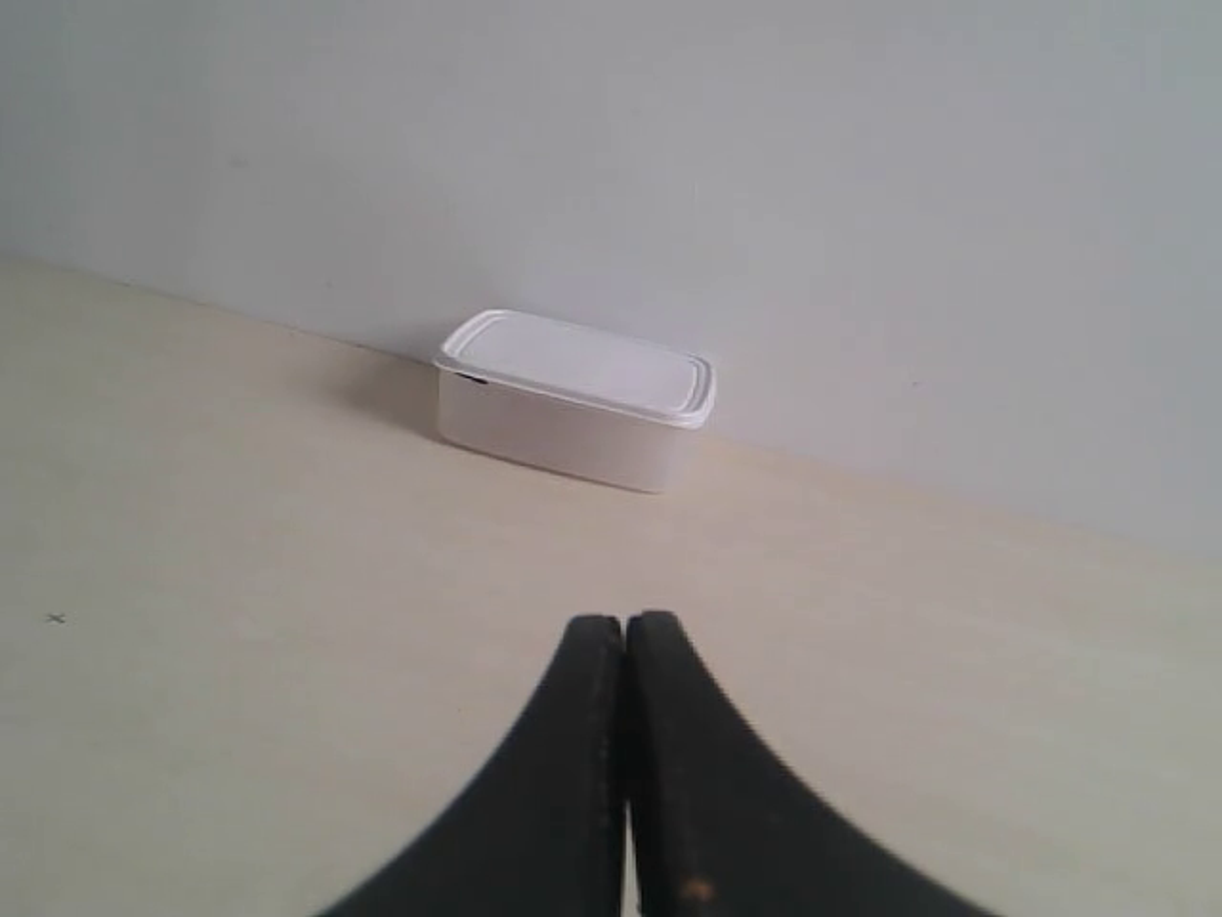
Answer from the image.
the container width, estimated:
17.5 cm
